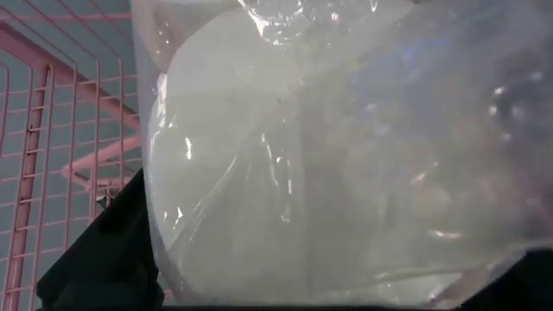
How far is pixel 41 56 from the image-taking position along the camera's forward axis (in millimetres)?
307

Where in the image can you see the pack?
(328,155)
